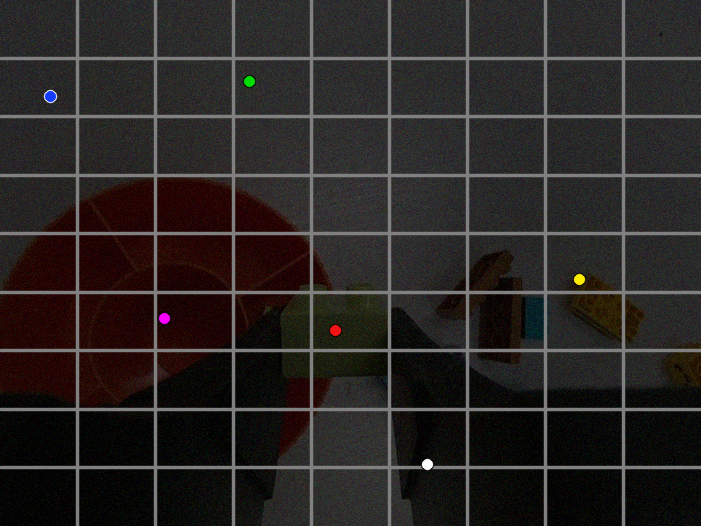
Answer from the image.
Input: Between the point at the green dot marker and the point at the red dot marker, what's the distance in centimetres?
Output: 25.3
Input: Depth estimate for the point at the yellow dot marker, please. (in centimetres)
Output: 36.6
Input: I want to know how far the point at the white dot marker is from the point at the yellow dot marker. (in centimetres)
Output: 35.5
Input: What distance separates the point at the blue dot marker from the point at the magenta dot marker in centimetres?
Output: 16.4
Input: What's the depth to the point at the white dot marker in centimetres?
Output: 6.3
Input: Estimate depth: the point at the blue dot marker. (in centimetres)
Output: 27.5
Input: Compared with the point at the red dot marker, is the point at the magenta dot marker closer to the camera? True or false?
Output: false
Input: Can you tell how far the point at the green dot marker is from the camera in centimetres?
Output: 30.9
